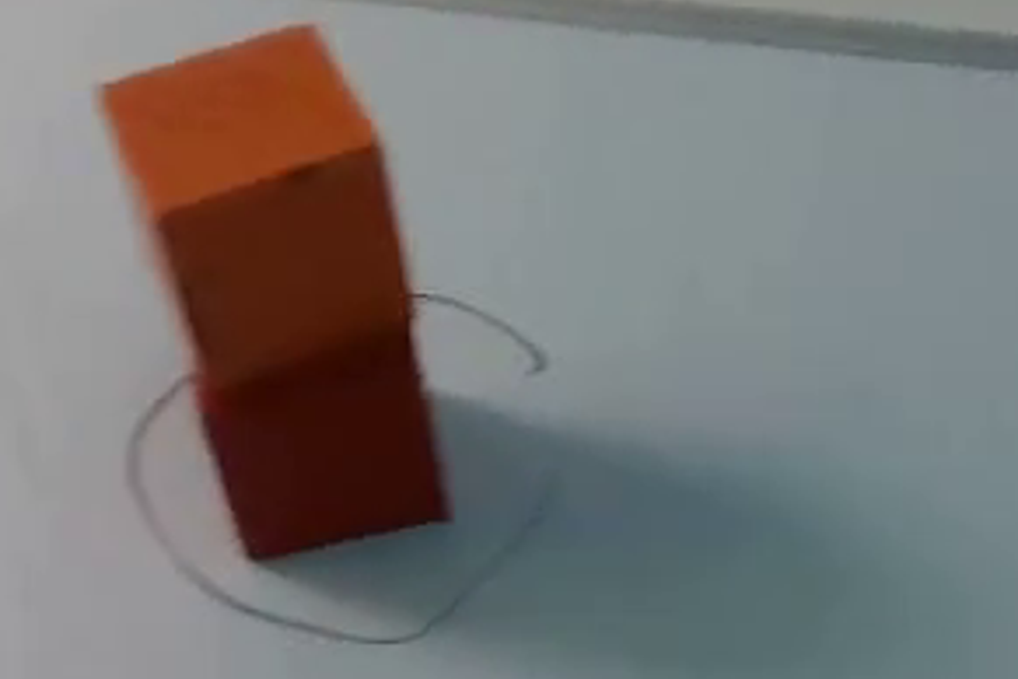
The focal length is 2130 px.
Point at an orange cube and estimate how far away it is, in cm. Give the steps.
Pixel: (257, 201)
Opposite edges: (215, 50), (321, 350)
Size in pixels = √((321 − 215)² + (350 − 50)²) = 318 px
True size ≈ 6.7 cm
Distance = focal length × true size ÷ size in pixels = 2130 × 6.7 ÷ 318 = 44.9 cm
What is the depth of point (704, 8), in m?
0.65
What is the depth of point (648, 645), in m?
0.48
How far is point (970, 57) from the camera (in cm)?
63.0
